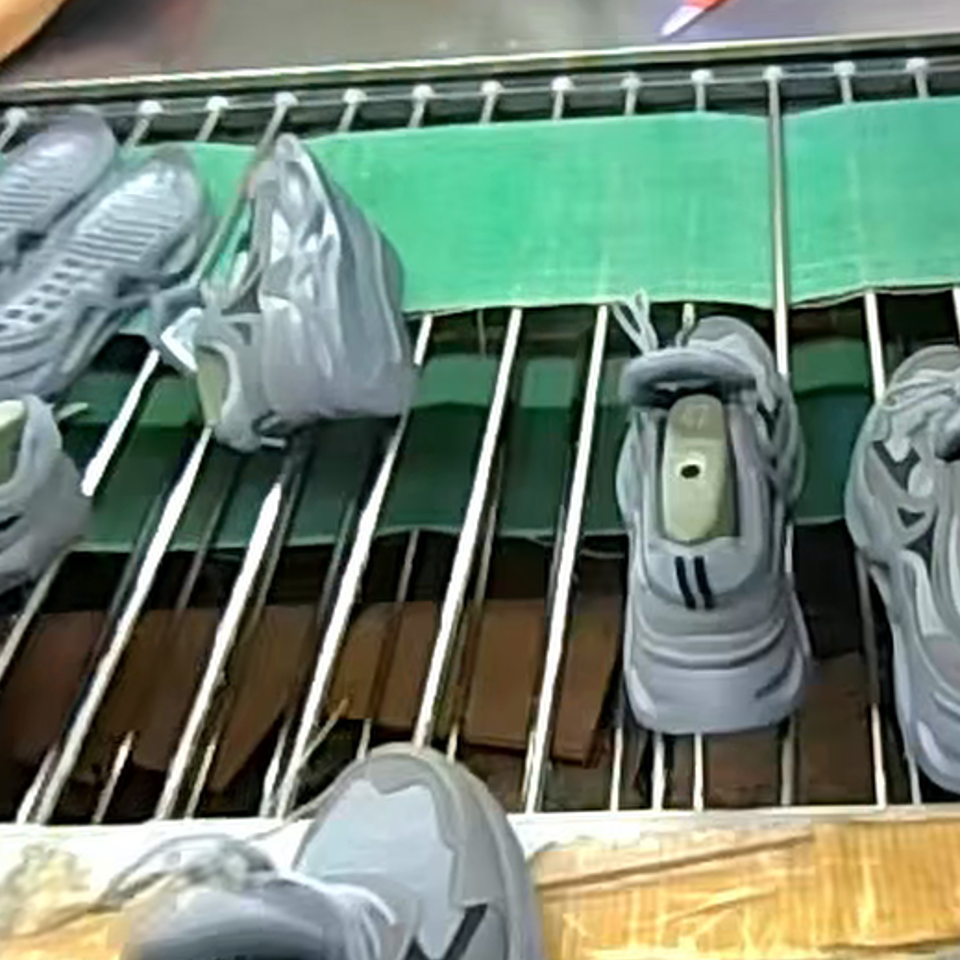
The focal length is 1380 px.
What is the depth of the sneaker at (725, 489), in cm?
83.2
